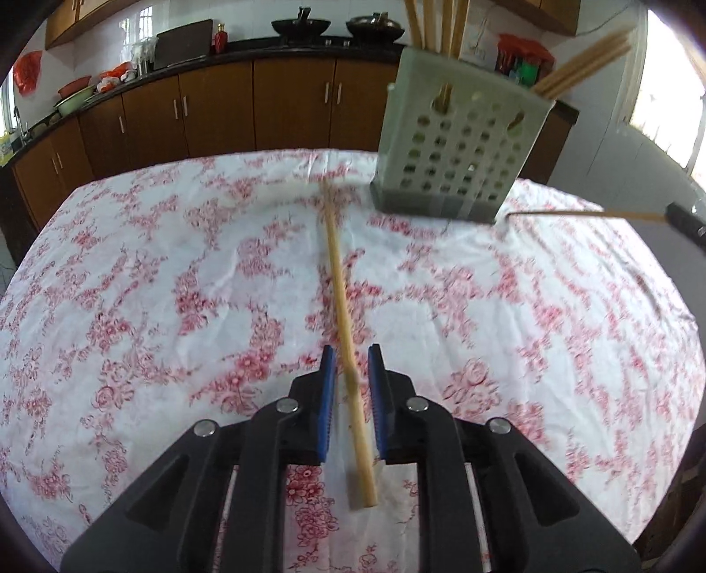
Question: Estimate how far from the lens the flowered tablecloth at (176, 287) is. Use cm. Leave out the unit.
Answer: 15.5

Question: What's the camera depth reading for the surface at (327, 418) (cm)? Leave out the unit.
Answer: 7.7

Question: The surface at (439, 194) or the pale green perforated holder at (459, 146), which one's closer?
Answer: pale green perforated holder at (459, 146)

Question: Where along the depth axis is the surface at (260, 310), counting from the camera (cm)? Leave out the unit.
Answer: 15.3

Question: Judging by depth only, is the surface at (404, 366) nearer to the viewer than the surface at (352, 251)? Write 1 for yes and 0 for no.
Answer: 1

